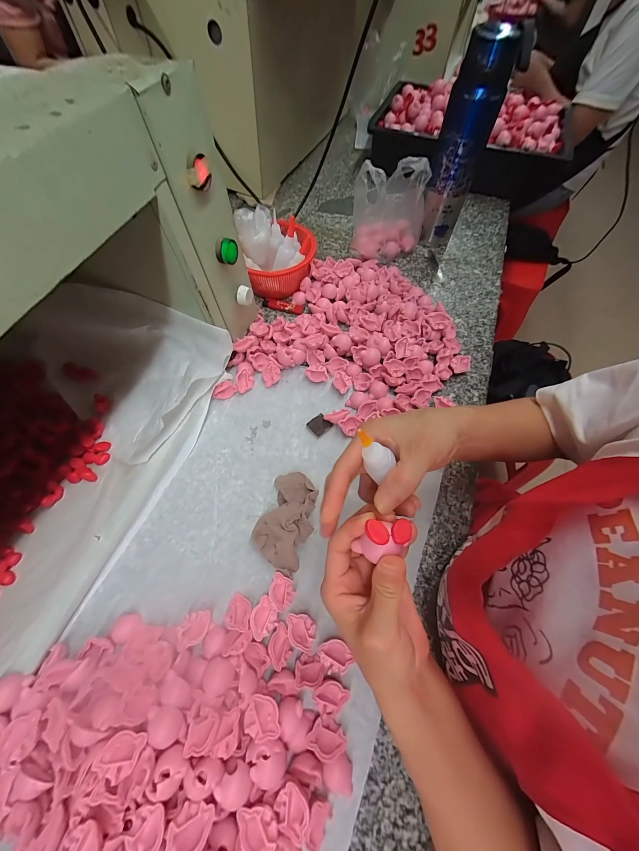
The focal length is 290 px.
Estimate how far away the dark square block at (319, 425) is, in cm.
41.8
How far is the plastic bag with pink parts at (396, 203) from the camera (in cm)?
54.9
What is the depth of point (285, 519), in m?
0.34
